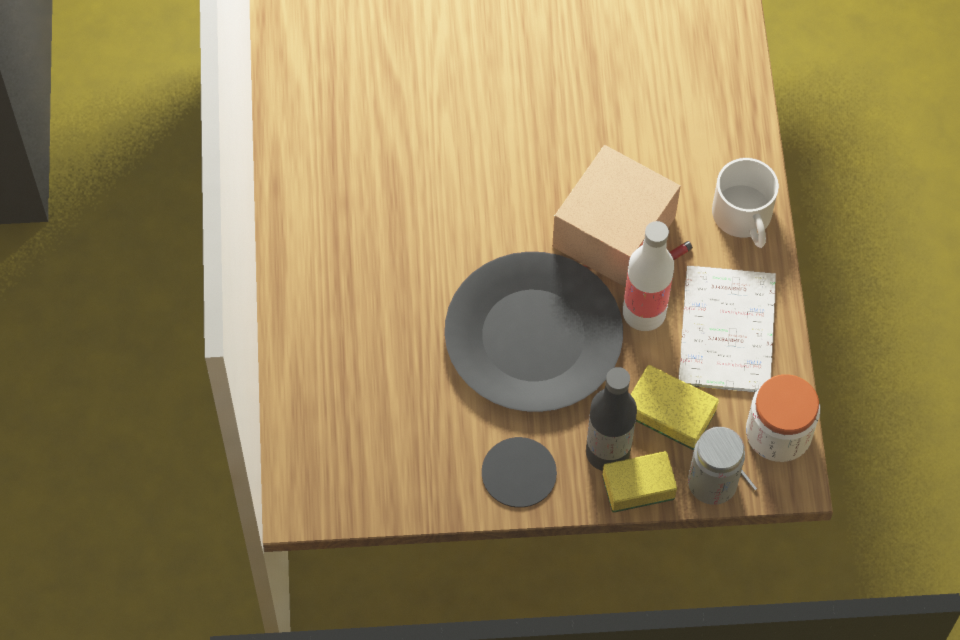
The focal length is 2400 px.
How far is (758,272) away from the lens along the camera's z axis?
3.33 metres

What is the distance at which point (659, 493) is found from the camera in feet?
10.34

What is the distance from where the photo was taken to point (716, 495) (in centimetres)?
314.7

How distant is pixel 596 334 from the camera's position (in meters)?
3.28

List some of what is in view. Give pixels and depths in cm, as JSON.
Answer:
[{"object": "box", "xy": [613, 213], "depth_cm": 327.4}, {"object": "jar", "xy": [783, 418], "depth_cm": 313.0}]

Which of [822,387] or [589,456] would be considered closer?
[589,456]

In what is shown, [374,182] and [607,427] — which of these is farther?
[374,182]

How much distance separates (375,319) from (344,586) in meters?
0.65

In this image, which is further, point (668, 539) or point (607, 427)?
point (668, 539)

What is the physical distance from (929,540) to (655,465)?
0.84m

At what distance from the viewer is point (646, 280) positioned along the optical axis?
10.396 ft

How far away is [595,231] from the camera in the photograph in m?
3.26

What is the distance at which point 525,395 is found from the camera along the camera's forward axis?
10.623ft

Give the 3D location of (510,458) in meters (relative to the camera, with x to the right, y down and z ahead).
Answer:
(0.041, 0.185, 3.205)

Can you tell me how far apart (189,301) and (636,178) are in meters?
1.01

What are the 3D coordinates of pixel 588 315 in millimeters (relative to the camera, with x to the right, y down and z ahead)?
(149, -6, 3298)

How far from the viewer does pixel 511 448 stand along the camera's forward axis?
3.21 m

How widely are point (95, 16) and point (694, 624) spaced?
215.7 cm
